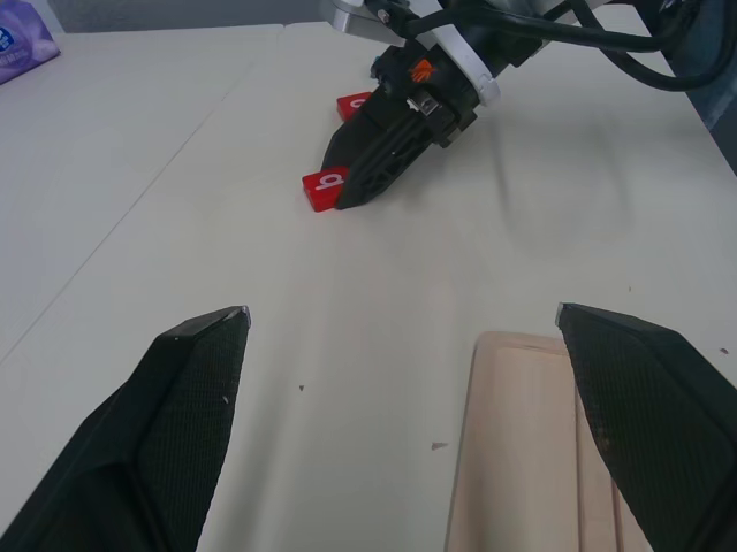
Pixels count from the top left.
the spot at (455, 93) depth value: 243 mm
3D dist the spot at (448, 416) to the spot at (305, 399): 64 mm
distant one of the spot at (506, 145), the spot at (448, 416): the spot at (506, 145)
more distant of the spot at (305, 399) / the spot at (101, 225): the spot at (101, 225)
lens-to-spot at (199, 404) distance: 74 mm
